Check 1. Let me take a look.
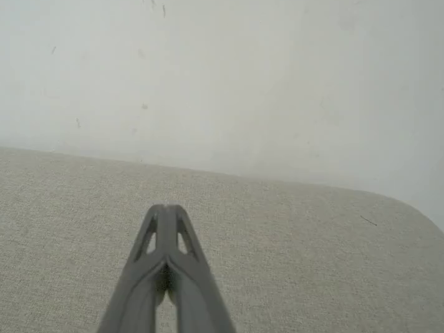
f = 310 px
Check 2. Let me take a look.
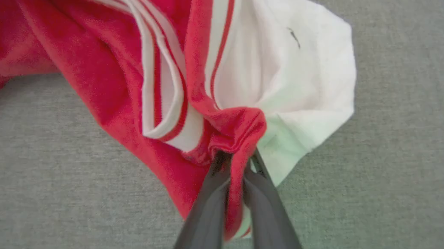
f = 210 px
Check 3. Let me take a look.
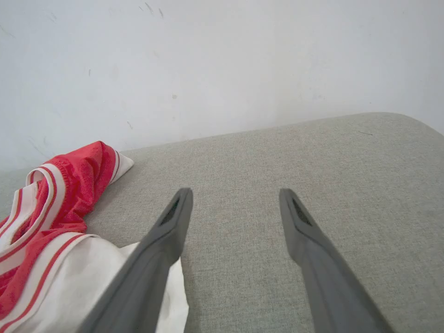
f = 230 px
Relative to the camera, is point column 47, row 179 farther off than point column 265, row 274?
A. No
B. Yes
B.

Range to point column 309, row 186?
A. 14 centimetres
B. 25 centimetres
B.

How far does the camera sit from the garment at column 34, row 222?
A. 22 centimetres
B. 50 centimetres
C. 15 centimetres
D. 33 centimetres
A.

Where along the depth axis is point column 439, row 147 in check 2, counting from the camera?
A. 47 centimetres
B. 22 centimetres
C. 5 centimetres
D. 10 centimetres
D.

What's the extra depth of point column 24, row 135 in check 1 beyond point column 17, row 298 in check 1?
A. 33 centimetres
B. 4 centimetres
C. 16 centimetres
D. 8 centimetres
A.

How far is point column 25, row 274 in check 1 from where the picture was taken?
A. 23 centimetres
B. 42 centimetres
A.

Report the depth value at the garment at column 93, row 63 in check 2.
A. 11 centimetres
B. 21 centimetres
A.

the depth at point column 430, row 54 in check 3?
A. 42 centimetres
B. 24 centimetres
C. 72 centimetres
A.

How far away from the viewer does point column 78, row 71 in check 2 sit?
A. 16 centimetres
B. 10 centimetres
B.

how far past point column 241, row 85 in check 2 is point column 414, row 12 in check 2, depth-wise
2 centimetres

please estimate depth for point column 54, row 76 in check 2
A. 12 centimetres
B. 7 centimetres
A.

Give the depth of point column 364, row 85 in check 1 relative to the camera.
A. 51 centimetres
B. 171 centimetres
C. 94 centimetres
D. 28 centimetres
A.

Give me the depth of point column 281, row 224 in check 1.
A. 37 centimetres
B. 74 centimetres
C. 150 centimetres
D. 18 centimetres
A.

